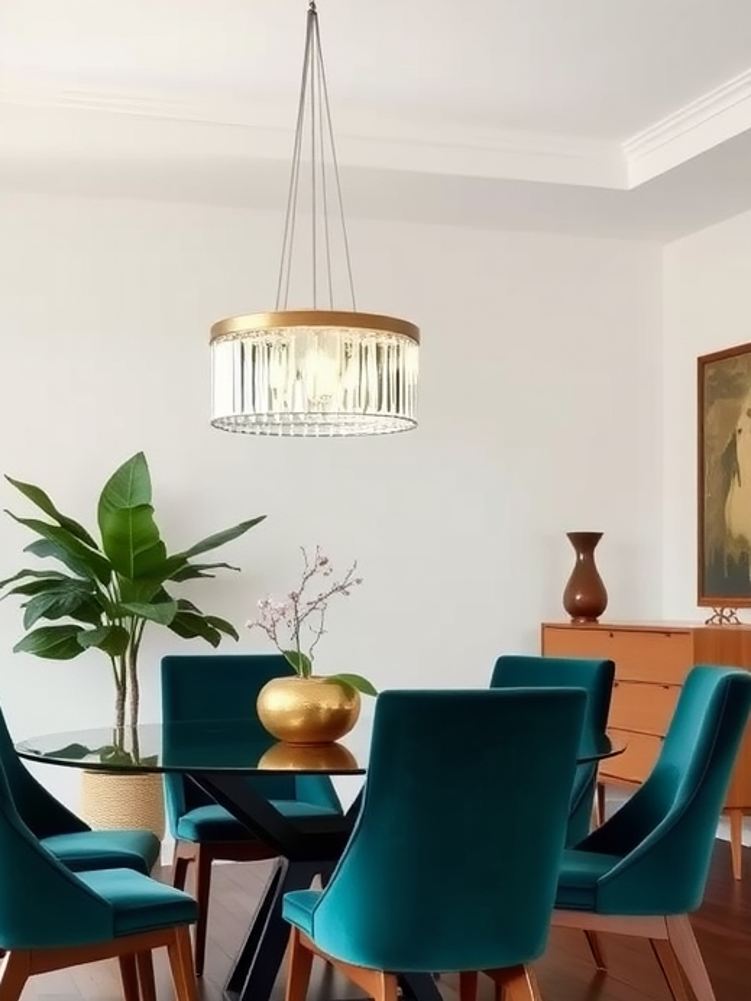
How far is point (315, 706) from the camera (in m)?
3.76
